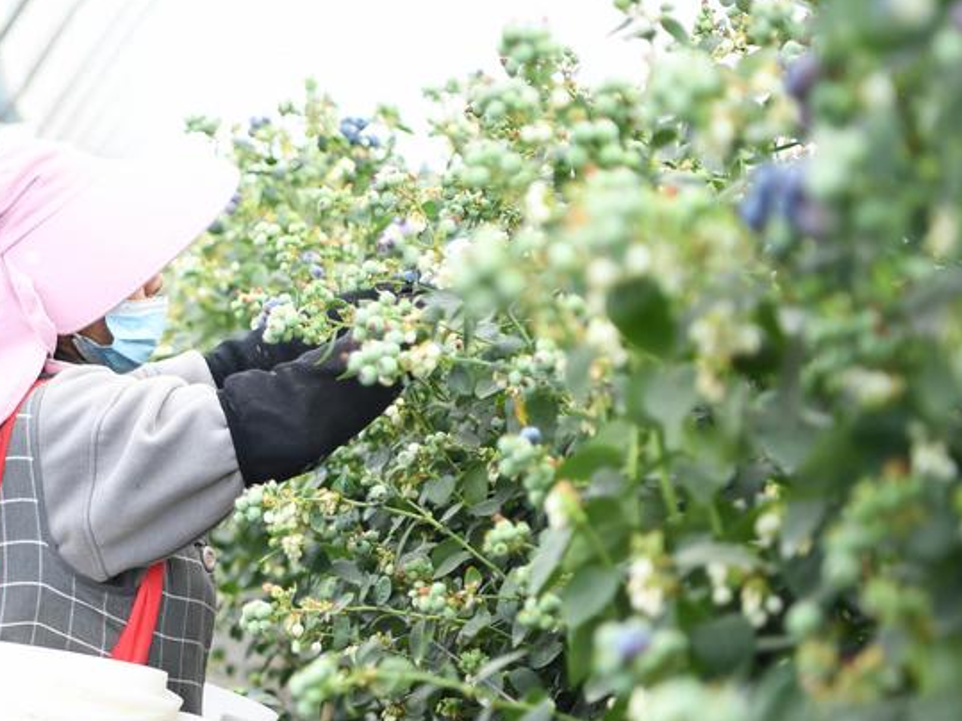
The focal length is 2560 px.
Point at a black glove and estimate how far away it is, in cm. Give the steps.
Pixel: (298, 411)
Edge pixels: (232, 443), (402, 386)
Apparent span = √((402 − 232)² + (443 − 386)²) = 179 px
Physical span ≈ 18.3 cm
Distance from the camera = focal length × physical span ÷ apparent span = 2560 × 18.3 ÷ 179 = 261.7 cm
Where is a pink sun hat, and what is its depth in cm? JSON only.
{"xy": [29, 277], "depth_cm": 280.0}
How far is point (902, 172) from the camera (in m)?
1.583
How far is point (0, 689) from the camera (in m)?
2.533
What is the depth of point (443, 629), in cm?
258.6
